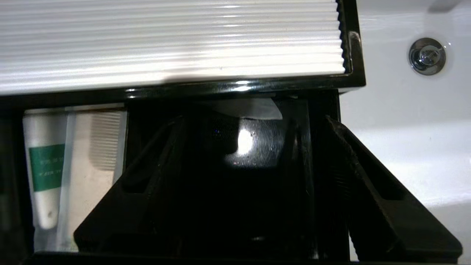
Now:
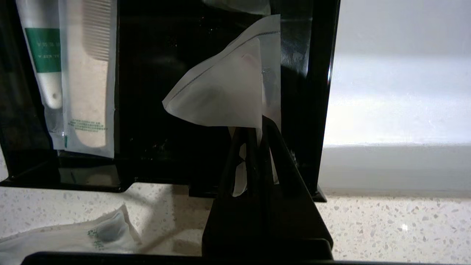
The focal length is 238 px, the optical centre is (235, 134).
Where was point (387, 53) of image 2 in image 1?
[361, 128]
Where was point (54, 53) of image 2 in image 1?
[56, 169]
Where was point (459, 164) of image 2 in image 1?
[455, 223]
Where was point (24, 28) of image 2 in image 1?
[28, 149]
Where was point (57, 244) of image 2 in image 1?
out of view
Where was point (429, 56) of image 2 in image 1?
[396, 127]
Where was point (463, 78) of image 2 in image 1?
[429, 143]
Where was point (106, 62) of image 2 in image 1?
[111, 172]
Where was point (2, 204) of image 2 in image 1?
out of view
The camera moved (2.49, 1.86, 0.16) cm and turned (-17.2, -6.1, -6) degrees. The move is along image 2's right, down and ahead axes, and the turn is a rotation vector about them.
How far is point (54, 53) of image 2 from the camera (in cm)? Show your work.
Match in image 1: (56, 169)
Lens distortion: small
Without the rotation = (56, 169) rotated by (17.2, 6.1, 6) degrees = (92, 80)
Shift in x = 92 - 54 = 38 px
Pixels from centre = 92 - 235 = -143 px
Depth = (focal length × move right - pixels from centre × move ahead) / shift = (238 × 2.49 - (-143) × 0.16) / 38 = (592.62 - (-22.88)) / 38 = 615.5 / 38 = 16.2 cm
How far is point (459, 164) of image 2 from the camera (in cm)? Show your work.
Match in image 1: (455, 223)
Lens distortion: small
Without the rotation = (455, 223) rotated by (17.2, 6.1, 6) degrees = (478, 177)
Shift in x = 478 - 459 = 19 px
Pixels from centre = 478 - 235 = 243 px
Depth = (focal length × move right - pixels from centre × move ahead) / shift = (238 × 2.49 - 243 × 0.16) / 19 = (592.62 - 38.88) / 19 = 553.74 / 19 = 29.1 cm
